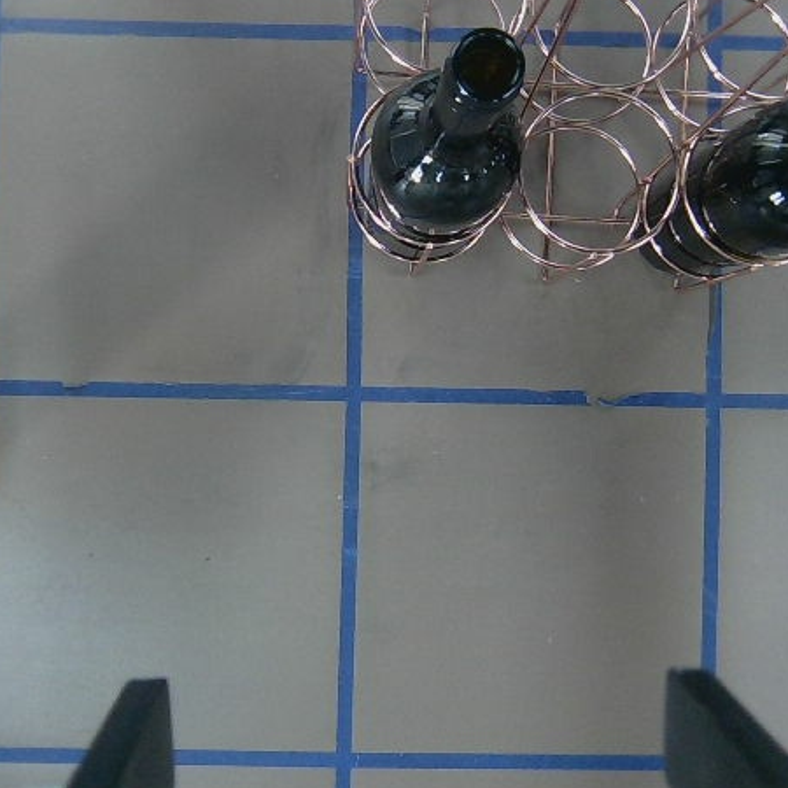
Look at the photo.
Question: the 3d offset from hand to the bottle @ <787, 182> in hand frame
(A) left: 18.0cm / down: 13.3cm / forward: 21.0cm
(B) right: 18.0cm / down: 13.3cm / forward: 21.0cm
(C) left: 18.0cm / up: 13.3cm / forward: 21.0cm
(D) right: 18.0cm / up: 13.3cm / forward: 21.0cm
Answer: D

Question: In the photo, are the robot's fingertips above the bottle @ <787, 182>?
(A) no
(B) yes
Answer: A

